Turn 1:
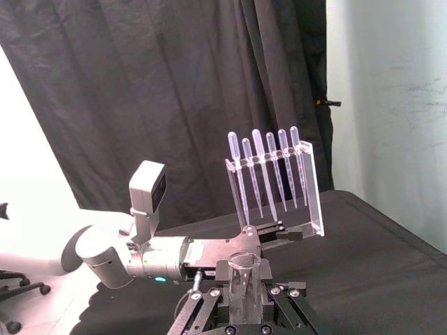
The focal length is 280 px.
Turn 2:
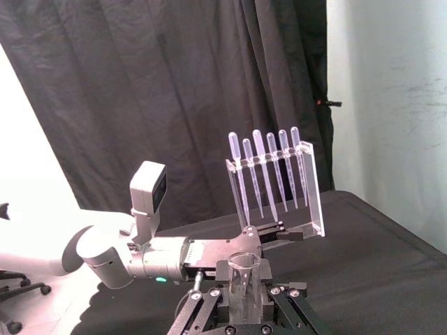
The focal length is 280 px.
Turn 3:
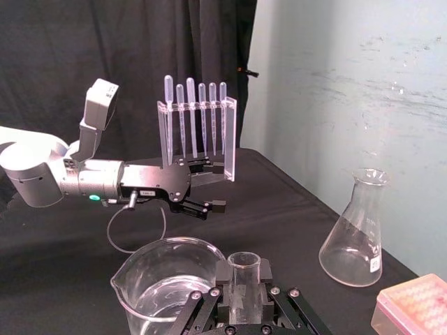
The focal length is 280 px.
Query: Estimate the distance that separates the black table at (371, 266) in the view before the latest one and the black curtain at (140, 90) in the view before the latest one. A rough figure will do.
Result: 1.1 m
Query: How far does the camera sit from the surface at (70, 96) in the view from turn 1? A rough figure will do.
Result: 1.2 m
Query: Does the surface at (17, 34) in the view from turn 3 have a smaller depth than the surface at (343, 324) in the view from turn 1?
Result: no
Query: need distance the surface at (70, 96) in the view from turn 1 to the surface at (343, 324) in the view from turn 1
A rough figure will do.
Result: 1.3 m
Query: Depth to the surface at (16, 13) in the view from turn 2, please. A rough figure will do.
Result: 1.2 m
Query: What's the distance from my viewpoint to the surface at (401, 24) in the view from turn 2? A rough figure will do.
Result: 0.8 m
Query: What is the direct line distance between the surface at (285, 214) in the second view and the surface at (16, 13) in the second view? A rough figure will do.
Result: 1.4 m
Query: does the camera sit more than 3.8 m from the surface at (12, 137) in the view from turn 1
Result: no
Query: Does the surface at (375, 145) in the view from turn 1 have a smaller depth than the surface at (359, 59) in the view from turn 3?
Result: no
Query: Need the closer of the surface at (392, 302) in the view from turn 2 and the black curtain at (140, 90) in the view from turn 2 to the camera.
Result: the surface at (392, 302) in the view from turn 2
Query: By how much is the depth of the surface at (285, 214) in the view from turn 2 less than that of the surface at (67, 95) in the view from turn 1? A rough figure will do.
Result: 0.5 m
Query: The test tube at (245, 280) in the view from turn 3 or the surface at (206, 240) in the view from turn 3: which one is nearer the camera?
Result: the test tube at (245, 280) in the view from turn 3
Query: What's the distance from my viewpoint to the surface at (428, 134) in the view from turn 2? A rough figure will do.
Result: 0.8 m
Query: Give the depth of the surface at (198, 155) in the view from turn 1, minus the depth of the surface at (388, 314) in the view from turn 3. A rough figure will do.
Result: 0.9 m
